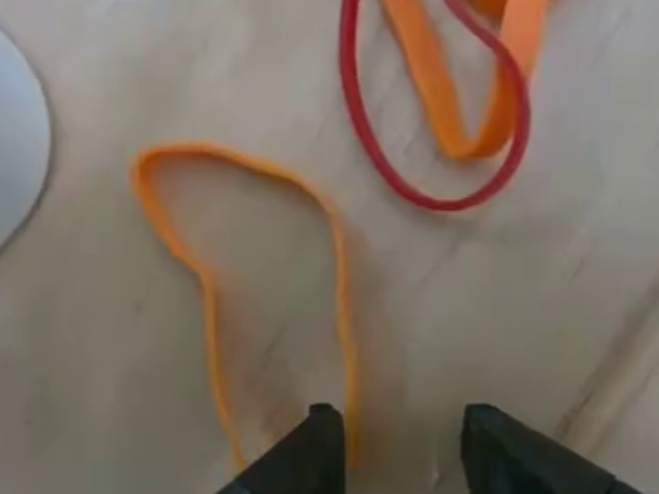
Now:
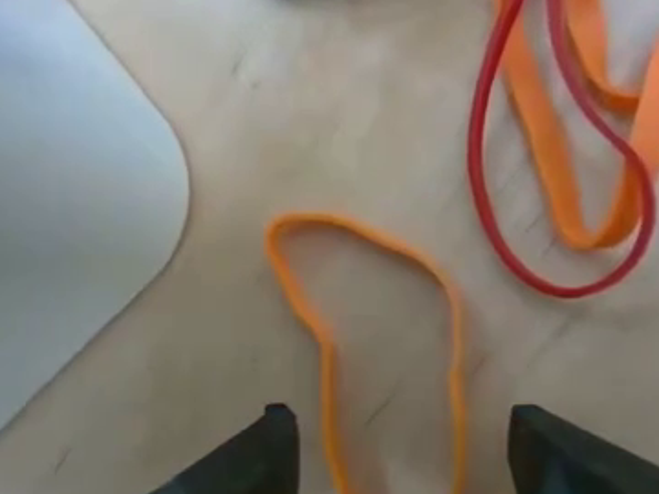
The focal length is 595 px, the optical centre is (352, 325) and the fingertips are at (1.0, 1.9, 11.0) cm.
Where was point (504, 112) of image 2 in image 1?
[377, 22]
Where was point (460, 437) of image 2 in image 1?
[352, 374]
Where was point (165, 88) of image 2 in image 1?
[24, 25]
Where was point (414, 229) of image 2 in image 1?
[292, 153]
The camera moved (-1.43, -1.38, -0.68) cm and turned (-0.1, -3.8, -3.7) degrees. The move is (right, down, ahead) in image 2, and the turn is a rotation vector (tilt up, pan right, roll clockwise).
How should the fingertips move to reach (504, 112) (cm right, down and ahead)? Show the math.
Same point in image 1: (377, 22)
Lens distortion: small
With the camera's turn undone = (377, 22) rotated by (0.1, 3.8, 3.7) degrees = (436, 22)
Disparity in y = 22 - 112 = -90 px
Pixels from centre = 22 - 325 = -303 px
Depth = (focal length × move down - pixels from centre × move ahead) / disparity = (595 × (-1.38) - (-303) × (-0.68)) / (-90) = (-821.1 - 206.04) / (-90) = -1027.14 / (-90) = 11.4 cm
Right of the camera = (x - centre x) × depth / focal length = (504 - 352) × 11.4 / 595 = 2.9 cm
Down from the camera = (y - centre y) × depth / focal length = (112 - 325) × 11.4 / 595 = -4.1 cm
From the fingertips = (right, down, depth) - fingertips = (2.9, -4.1, 11.4) - (1.0, 1.9, 11.0) = (1.9, -6.0, 0.4) cm
Would closing now pinch that exact spot? no
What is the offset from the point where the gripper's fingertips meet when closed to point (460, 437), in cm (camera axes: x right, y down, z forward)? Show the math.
Same point in image 1: (352, 374)
Lens distortion: small
With the camera's turn undone = (352, 374) rotated by (0.1, 3.8, 3.7) degrees = (388, 374)
Disparity in x = 388 - 460 = -72 px
Pixels from centre = 388 - 352 = 36 px
Depth = (focal length × move right - pixels from centre × move ahead) / disparity = (595 × (-1.43) - 36 × (-0.68)) / (-72) = (-850.85 - (-24.48)) / (-72) = -826.37 / (-72) = 11.5 cm
Right of the camera = (x - centre x) × depth / focal length = (460 - 352) × 11.5 / 595 = 2.1 cm
Down from the camera = (y - centre y) × depth / focal length = (437 - 325) × 11.5 / 595 = 2.2 cm
From the fingertips = (right, down, depth) - fingertips = (2.1, 2.2, 11.5) - (1.0, 1.9, 11.0) = (1.1, 0.3, 0.5) cm
Would closing now pinch that exact spot? yes
